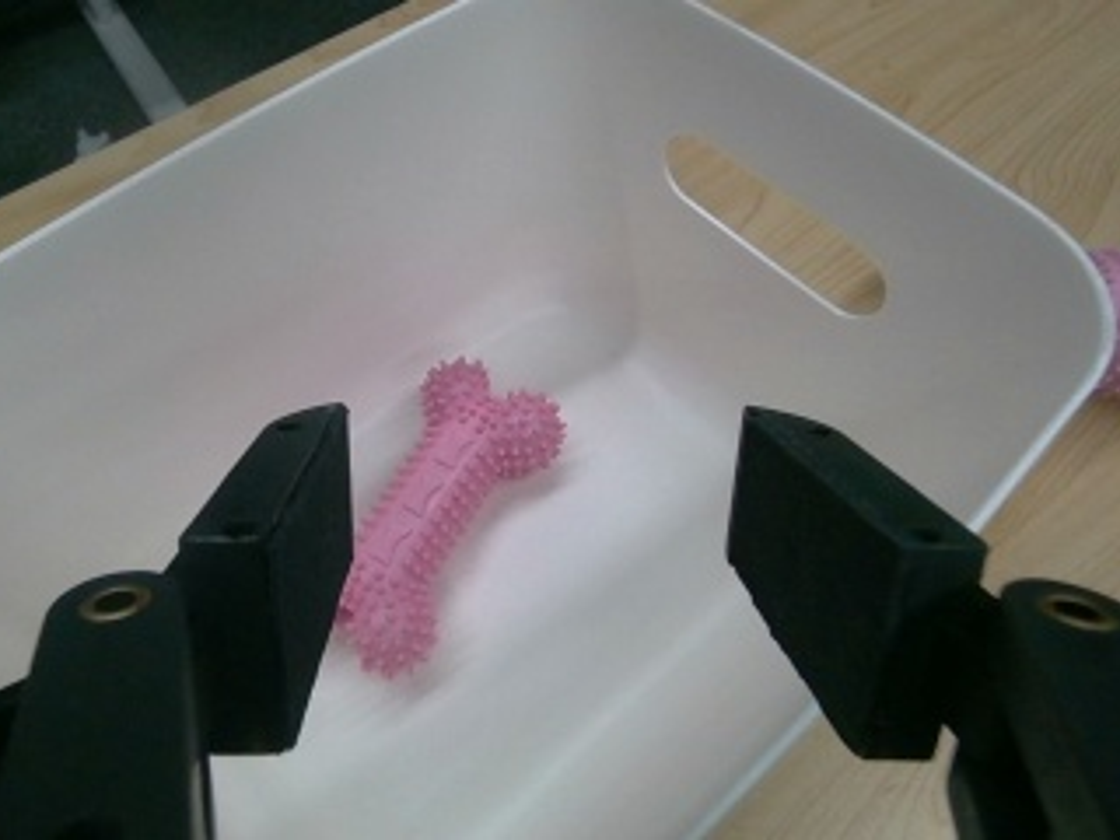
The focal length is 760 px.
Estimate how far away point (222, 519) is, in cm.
7.5
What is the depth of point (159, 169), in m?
0.19
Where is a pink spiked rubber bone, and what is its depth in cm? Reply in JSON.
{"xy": [449, 512], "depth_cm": 26.5}
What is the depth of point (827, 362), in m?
0.24
